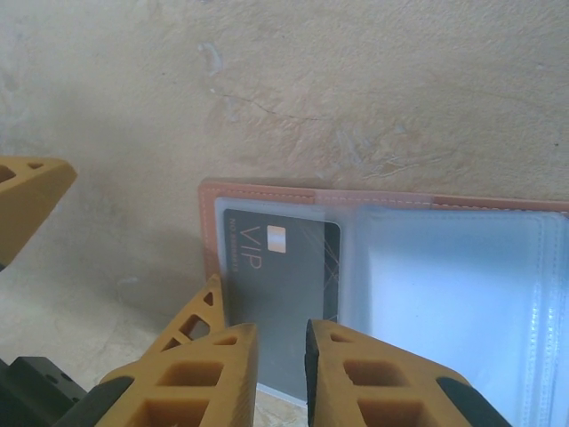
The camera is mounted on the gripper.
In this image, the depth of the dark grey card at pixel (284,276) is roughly 15.0 centimeters.
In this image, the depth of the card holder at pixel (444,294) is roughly 12.3 centimeters.
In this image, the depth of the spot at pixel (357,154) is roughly 13.2 centimeters.
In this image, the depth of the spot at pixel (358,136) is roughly 13.0 centimeters.
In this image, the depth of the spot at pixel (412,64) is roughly 11.7 centimeters.
